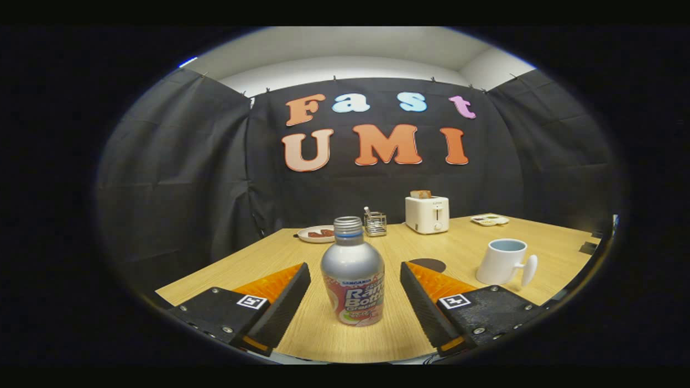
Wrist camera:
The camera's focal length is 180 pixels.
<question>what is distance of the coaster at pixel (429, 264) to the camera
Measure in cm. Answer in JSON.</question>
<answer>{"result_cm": 35.8}</answer>
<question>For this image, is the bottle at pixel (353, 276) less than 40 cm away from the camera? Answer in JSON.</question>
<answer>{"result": true}</answer>
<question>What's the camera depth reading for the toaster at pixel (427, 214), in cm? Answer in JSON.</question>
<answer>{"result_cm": 60.1}</answer>
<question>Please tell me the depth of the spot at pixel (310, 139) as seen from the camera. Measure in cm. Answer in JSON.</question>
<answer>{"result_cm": 100.2}</answer>
